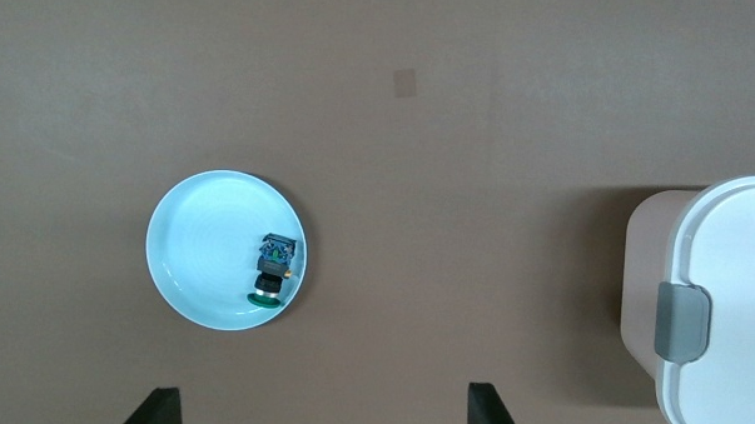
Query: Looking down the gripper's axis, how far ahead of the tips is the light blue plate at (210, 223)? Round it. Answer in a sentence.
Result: That'd be 40 cm.
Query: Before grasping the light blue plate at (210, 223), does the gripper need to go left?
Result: yes
